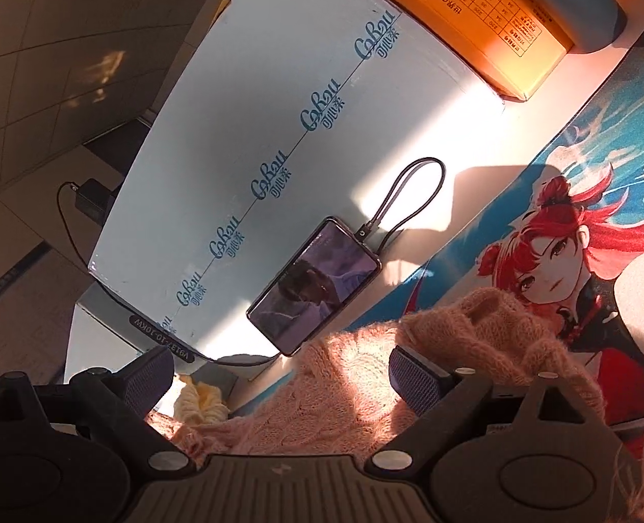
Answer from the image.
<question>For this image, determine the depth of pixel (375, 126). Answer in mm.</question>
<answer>343 mm</answer>
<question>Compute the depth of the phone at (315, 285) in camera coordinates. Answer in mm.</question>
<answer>400 mm</answer>
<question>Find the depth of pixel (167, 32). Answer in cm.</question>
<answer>309.9 cm</answer>
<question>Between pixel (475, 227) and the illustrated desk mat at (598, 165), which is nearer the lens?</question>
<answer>the illustrated desk mat at (598, 165)</answer>
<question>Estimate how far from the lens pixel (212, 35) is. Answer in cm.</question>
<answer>31.1 cm</answer>
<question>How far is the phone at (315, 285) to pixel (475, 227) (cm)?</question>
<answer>18.9 cm</answer>
